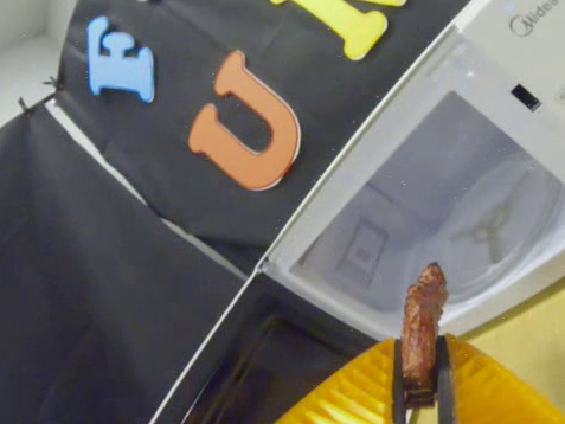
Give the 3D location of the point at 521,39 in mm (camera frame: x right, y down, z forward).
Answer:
(129, -113, 163)

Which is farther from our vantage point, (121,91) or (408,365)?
(121,91)

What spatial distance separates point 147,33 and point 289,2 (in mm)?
447

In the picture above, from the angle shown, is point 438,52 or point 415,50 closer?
point 438,52

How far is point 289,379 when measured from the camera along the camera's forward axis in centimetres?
34.0

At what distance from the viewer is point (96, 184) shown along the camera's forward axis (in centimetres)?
112.8

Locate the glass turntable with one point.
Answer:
(489,222)

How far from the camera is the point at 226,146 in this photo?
908 millimetres

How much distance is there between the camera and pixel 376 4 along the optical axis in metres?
0.60

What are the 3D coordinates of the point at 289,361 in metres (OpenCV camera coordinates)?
(-0.002, 0.165, 0.349)

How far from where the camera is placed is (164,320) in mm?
1088

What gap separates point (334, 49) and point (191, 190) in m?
0.55

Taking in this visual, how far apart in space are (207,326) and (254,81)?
2.478 feet

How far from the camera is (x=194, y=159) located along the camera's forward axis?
96.2 centimetres

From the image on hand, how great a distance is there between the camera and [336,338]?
37.1 centimetres

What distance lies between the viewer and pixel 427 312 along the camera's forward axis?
0.432ft

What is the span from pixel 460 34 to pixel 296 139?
0.64 metres

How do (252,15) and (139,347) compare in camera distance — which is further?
(139,347)
